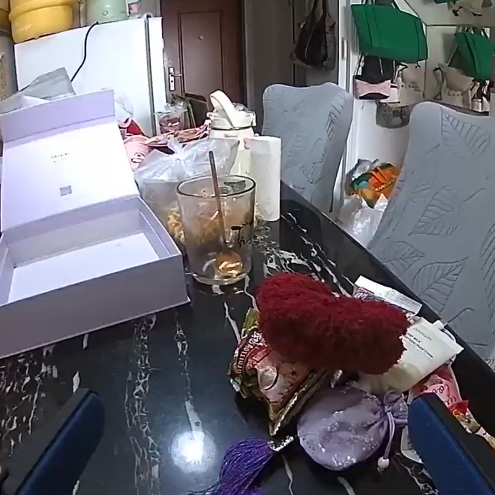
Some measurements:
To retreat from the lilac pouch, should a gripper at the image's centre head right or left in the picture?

Left.

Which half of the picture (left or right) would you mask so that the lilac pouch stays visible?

Left.

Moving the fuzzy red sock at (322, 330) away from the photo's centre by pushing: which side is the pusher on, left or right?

Left.

